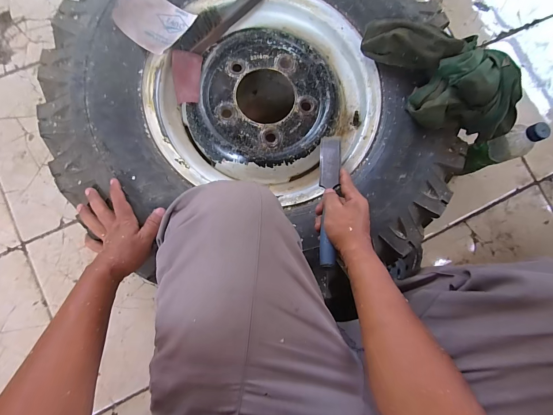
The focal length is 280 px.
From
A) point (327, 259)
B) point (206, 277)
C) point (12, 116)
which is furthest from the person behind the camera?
point (12, 116)

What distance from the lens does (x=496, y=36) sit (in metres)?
0.795

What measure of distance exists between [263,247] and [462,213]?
0.658 m

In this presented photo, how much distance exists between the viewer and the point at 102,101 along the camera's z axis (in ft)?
1.523

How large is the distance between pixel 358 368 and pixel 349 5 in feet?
2.065

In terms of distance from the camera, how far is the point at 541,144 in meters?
0.764

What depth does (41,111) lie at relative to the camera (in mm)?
465

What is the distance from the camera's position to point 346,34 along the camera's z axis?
1.834 feet

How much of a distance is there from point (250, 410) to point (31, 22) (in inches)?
38.96

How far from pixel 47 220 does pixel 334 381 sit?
26.86 inches

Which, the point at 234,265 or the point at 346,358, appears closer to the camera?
the point at 234,265

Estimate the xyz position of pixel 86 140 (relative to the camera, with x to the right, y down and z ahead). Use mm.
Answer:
(-306, -108, 447)

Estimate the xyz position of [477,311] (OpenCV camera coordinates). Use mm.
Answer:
(217, 112, 300)

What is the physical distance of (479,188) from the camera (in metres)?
0.724

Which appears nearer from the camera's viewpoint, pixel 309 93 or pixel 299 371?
pixel 299 371

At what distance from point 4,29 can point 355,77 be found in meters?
0.872

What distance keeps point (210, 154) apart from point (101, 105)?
0.192 m

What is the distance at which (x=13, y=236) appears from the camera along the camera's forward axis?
0.621m

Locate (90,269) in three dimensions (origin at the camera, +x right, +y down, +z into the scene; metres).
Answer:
(-0.245, 0.082, 0.366)

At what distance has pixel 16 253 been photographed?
61.6 cm

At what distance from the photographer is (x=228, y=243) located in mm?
270

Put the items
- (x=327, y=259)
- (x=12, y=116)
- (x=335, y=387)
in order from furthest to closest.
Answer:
(x=12, y=116), (x=327, y=259), (x=335, y=387)

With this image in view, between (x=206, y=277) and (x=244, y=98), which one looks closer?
(x=206, y=277)
